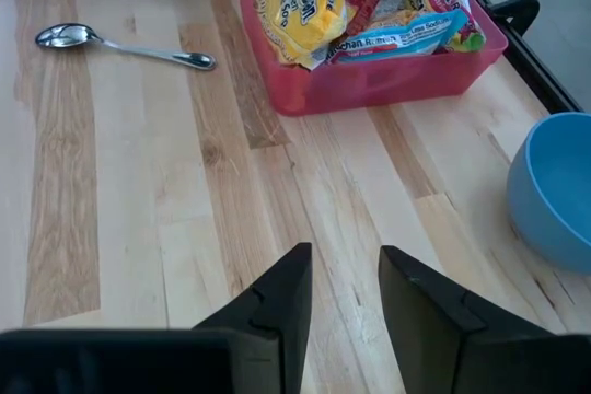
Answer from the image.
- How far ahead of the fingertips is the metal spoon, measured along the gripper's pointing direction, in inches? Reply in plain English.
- Still 11.7 inches.
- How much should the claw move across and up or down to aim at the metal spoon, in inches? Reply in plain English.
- I'd say 10.3 inches to the left and 3.4 inches up.
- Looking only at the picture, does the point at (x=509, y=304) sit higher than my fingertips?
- No.
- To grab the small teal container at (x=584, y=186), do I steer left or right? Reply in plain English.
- I'm going with right.
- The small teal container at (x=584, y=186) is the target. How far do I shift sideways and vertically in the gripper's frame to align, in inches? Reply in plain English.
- In the gripper frame, pointing the fingers straight at the small teal container at (x=584, y=186) calls for a shift of 9.9 inches to the right and 2.1 inches down.
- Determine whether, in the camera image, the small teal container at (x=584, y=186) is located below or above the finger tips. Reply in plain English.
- In the camera image, the small teal container at (x=584, y=186) is above the finger tips.
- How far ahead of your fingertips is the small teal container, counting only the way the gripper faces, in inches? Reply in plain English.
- About 9.1 inches.
